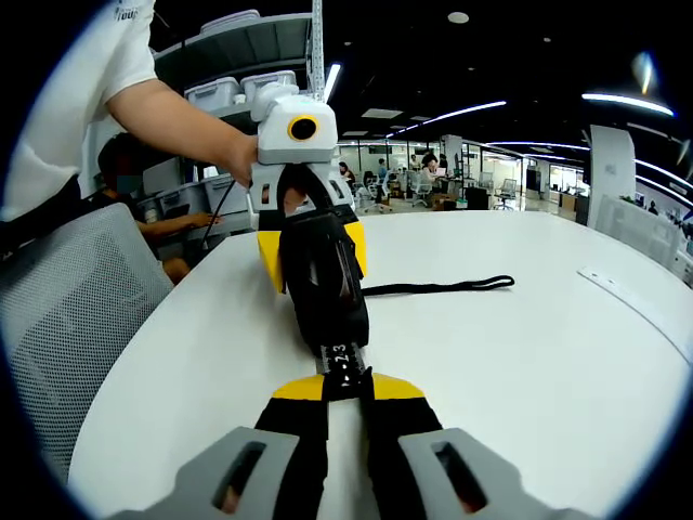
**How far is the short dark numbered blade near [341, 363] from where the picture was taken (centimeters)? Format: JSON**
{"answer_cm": 12.0}

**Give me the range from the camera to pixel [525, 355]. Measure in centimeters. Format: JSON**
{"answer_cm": 12.1}

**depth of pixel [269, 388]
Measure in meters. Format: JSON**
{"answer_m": 0.123}

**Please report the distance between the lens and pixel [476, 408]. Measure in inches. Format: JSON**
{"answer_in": 3.8}

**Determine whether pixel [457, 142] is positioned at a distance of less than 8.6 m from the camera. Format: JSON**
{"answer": true}

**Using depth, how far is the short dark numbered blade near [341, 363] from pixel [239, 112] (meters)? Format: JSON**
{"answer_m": 1.063}

